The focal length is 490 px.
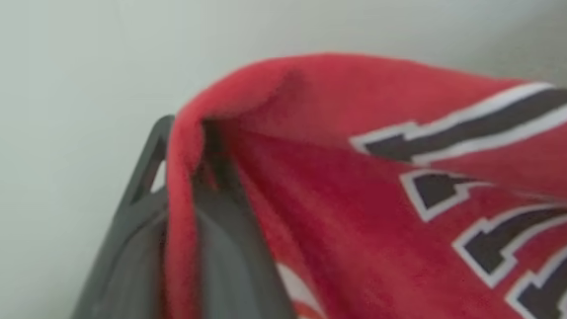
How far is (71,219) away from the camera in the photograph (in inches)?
15.40

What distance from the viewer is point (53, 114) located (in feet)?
1.129

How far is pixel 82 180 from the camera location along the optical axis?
0.376m

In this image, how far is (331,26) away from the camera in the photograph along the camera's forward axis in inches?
15.48

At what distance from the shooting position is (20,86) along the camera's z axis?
0.327m

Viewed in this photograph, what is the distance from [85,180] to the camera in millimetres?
377

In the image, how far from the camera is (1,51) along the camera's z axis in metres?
0.313

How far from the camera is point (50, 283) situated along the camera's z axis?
0.413m

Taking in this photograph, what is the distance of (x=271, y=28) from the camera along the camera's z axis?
37.4 centimetres
